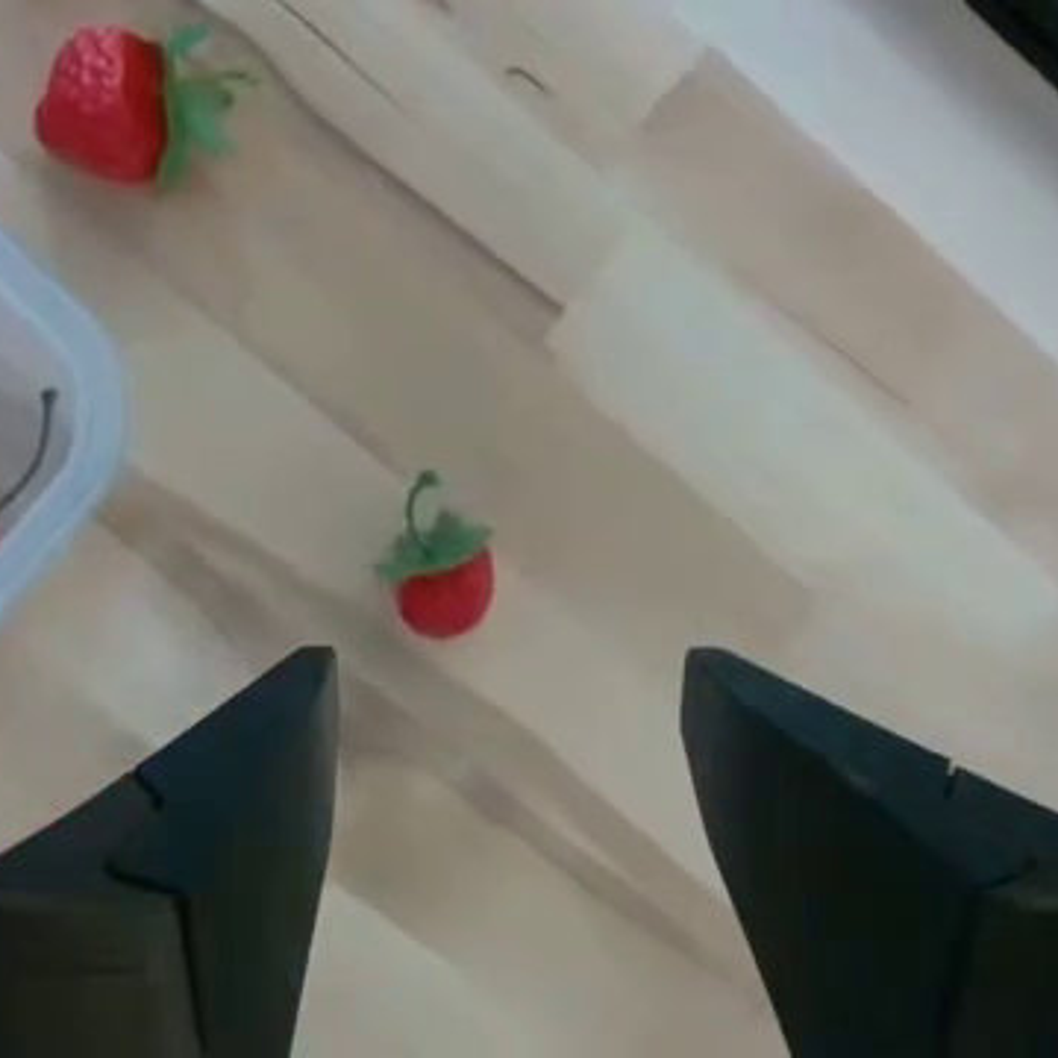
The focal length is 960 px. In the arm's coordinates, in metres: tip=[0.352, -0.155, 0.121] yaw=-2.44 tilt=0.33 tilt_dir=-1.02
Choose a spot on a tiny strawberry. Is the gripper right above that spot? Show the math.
Tiny strawberry: at (448, 574)
Spot straight below the gripper: (467, 591)
Offset right in the image ≈ -0.005 m
Offset up in the image ≈ 0.004 m
Image right, in the arm's axes = (cos(yaw), sin(yaw)) = (cos(-2.44), sin(-2.44)) = (-0.764, -0.645)
Image up, in the arm's axes = (-sin(yaw), cos(yaw)) = (0.645, -0.764)
Move = offset right * image right + offset up * image up = -0.005 * (-0.764, -0.645) + 0.004 * (0.645, -0.764) = (0.006, 0.000) m
Goal = tip + move = (0.352, -0.155) + (0.006, 0.000) = (0.358, -0.155) m
Distance to move = sqrt(0.006^2 + 0.000^2) = 0.006 m
Lined up (within 0.02 m)? 0.006 < 0.02, so yes
